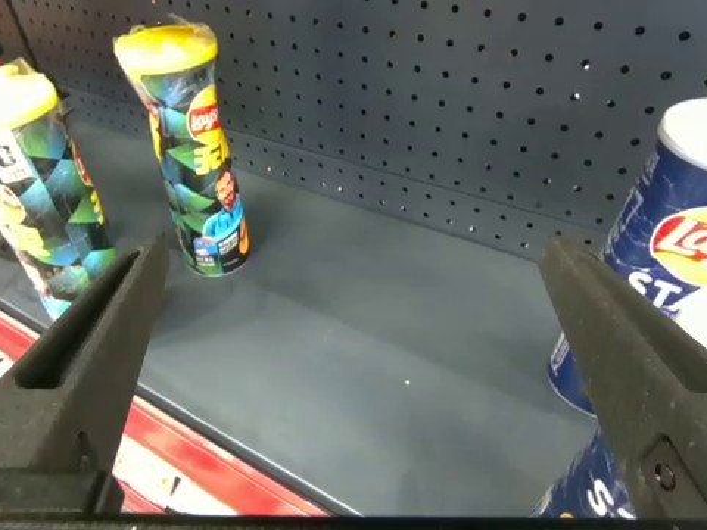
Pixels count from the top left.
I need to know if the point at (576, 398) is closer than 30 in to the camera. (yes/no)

yes

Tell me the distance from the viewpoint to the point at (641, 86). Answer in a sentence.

The image puts the point at (641, 86) at a depth of 13.6 in.

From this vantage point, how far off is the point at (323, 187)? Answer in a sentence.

From the lens, the point at (323, 187) is about 21.2 in away.

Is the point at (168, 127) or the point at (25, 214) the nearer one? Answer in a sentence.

When the point at (168, 127) and the point at (25, 214) are compared by distance to the camera, the closer is the point at (25, 214).

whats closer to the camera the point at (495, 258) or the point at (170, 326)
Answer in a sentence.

Of the point at (495, 258) and the point at (170, 326), the lower depth value goes to the point at (170, 326).

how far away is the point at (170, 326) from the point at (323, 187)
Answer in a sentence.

The segment joining the point at (323, 187) and the point at (170, 326) has a length of 9.1 in.

